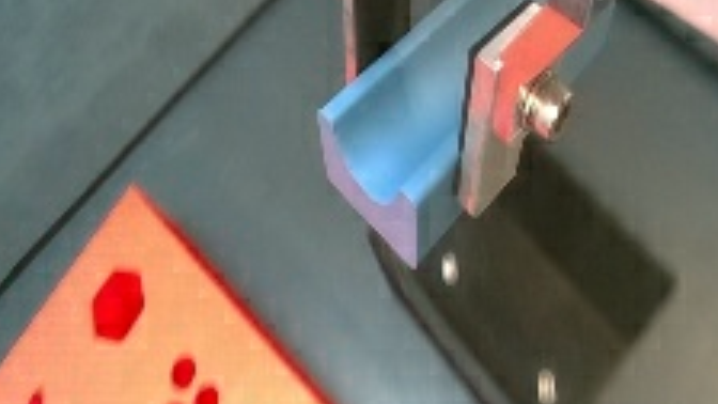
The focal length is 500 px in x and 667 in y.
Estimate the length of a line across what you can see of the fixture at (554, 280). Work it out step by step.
Actual span ≈ 11.0 cm
Opposite edges: (450, 361), (623, 228)
Apparent span = sqrt((623 - 450)^2 + (361 - 228)^2) = 218 px
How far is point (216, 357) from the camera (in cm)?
27.3
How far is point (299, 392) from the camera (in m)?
0.259
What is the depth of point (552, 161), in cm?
28.7
